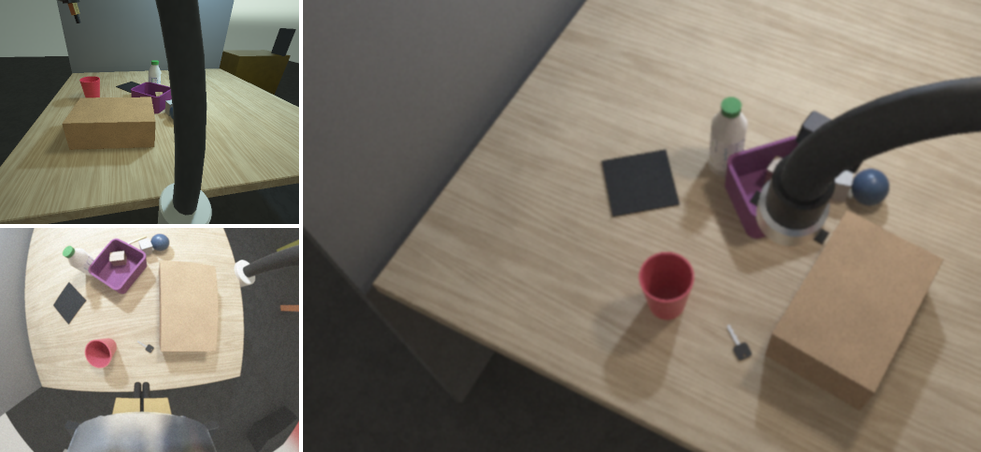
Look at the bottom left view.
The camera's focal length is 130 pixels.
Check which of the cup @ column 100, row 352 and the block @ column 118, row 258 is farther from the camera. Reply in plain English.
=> Of the cup @ column 100, row 352 and the block @ column 118, row 258, the one sitting further away is the cup.
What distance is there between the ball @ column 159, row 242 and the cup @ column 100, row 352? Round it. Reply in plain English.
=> Measured point to point, the ball @ column 159, row 242 and the cup @ column 100, row 352 are 14 inches apart.
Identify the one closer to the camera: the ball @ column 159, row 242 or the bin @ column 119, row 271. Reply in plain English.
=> For the ball @ column 159, row 242 versus the bin @ column 119, row 271, closer to the camera is the ball.
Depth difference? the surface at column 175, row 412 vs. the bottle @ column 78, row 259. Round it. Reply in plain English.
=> Relative to the bottle @ column 78, row 259, the surface at column 175, row 412 is further back by 37 inches.
